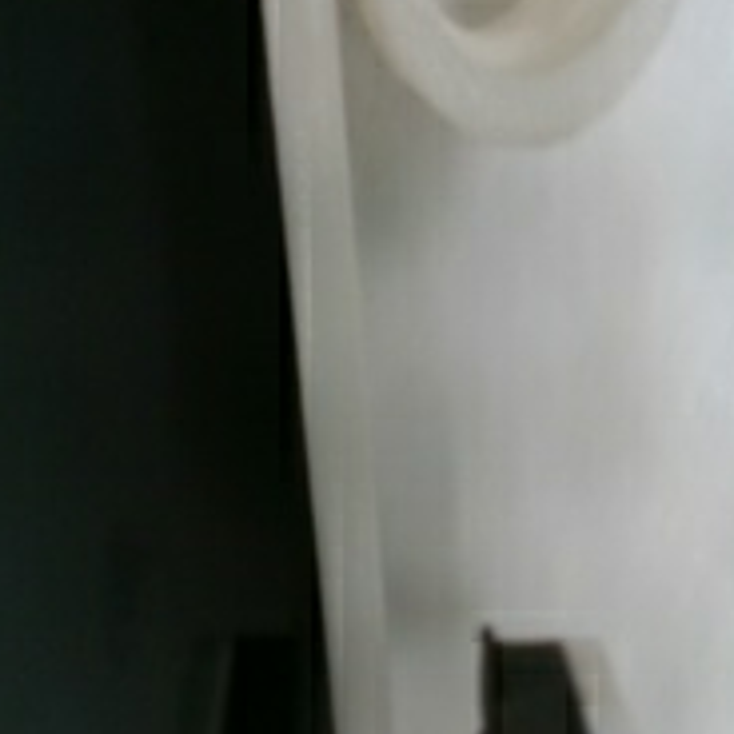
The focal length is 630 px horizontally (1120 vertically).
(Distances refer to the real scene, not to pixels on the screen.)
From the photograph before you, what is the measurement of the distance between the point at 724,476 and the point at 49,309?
0.104 metres

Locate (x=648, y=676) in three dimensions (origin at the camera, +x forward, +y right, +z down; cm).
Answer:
(11.2, 4.9, 3.0)

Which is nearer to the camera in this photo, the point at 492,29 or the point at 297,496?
the point at 492,29

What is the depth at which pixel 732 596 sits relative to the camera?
106 millimetres

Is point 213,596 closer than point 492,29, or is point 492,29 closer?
point 492,29

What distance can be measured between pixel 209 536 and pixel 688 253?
0.081 m

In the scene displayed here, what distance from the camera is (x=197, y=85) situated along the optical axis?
98 millimetres

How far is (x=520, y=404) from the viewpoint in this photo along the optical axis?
0.319 feet

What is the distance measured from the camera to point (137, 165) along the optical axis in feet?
0.323

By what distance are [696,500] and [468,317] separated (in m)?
0.041

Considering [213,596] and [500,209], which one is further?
[213,596]

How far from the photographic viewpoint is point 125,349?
100mm

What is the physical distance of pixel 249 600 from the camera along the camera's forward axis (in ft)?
0.371

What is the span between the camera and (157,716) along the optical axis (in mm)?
111

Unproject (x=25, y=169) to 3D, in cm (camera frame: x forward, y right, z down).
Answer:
(8.6, -4.7, -1.5)

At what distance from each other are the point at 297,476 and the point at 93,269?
0.125 ft

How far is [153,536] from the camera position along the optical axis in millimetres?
103

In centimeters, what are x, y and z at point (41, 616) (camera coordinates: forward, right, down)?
(9.7, -5.0, 2.2)

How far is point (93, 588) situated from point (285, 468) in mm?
32

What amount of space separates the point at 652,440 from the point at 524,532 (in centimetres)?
2.1

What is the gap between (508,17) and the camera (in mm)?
88
